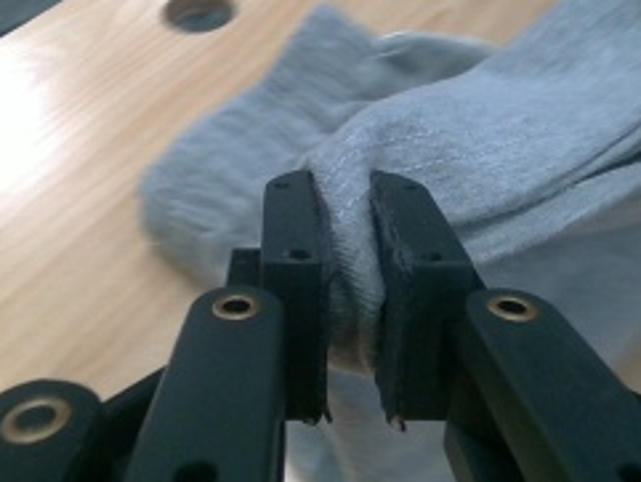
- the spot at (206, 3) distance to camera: 39.1 centimeters
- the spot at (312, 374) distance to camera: 8.5 centimeters
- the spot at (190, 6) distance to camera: 39.1 centimeters
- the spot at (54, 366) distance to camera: 23.9 centimeters
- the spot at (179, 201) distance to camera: 24.1 centimeters
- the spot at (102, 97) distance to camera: 33.3 centimeters
